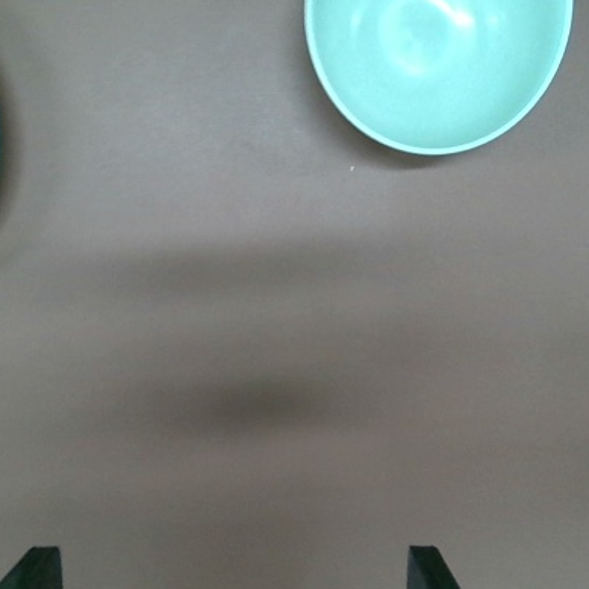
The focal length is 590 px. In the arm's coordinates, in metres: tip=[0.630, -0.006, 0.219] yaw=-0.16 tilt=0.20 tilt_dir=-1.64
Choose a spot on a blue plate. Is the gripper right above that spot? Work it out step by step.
Blue plate: at (435, 58)
Going straight down, the gripper lands at: (249, 333)
Gap right in the picture ≈ 0.113 m
Gap up in the picture ≈ 0.162 m
Picture right, in the arm's axes = (cos(yaw), sin(yaw)) = (cos(-0.16), sin(-0.16)) = (0.987, -0.159)
Picture up, in the arm's axes = (-sin(yaw), cos(yaw)) = (0.159, 0.987)
Move = gap right · picture right + gap up · picture up = 0.113 · (0.987, -0.159) + 0.162 · (0.159, 0.987) = (0.137, 0.142) m
Target = tip + move = (0.630, -0.006) + (0.137, 0.142) = (0.767, 0.136) m
Distance to move = √(0.137² + 0.142²) = 0.197 m
Lined up (within 0.02 m)? 0.197 ≥ 0.02, so no
